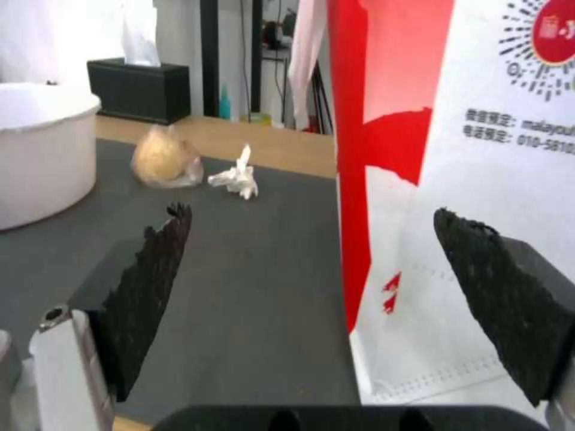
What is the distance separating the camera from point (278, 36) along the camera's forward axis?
6.300 ft

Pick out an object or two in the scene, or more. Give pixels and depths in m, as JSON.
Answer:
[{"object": "small white paper wad", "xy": [236, 176], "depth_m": 0.423}, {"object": "white-and-red takeout bag", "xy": [468, 167], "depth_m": 0.152}, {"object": "beige plastic-wrapped ball", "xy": [162, 158], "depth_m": 0.438}]

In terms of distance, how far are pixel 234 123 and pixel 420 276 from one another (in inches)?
25.40

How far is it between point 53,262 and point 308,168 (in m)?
0.40

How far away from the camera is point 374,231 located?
191mm

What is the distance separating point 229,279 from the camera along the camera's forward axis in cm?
30.7

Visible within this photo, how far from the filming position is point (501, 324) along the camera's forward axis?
0.09 m

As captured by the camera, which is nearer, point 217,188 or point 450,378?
point 450,378

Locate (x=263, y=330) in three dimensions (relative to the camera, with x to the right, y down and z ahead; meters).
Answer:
(-0.021, 0.077, 0.265)

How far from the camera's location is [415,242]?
0.17 metres

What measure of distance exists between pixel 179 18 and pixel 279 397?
2.815ft

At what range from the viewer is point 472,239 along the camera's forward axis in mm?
99

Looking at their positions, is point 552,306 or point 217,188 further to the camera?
point 217,188

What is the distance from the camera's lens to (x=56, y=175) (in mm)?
340

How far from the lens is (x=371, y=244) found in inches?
7.66

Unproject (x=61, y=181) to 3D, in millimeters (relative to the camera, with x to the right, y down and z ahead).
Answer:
(-274, -32, 351)

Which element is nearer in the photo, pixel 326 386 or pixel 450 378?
pixel 450 378

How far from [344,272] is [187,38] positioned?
2.782ft
